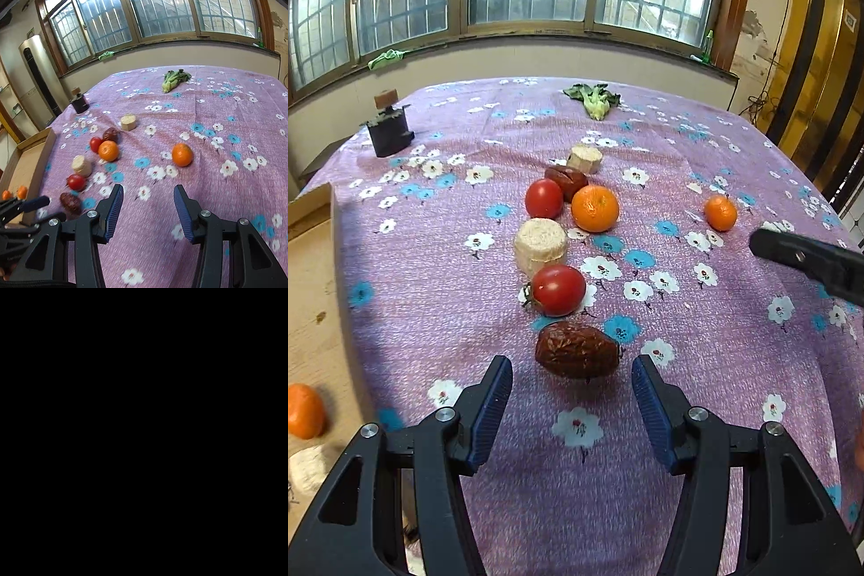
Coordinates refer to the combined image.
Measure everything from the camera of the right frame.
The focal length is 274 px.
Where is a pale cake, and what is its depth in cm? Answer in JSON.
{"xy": [540, 246], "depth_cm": 15.9}
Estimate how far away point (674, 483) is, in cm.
11.2
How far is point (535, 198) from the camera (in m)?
0.197
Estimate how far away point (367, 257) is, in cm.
17.9
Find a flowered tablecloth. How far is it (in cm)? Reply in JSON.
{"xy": [717, 398], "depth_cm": 14.1}
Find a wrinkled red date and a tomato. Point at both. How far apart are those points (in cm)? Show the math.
Wrinkled red date: at (577, 350), depth ≈ 13.3 cm
Tomato: at (558, 290), depth ≈ 14.9 cm
Difference in the image plane ≈ 3.1 cm
Depth difference = 14.9 - 13.3 = 1.6 cm
Distance = √(difference in the image plane² + depth difference²) = √(3.1² + 1.6²) = 3.5 cm
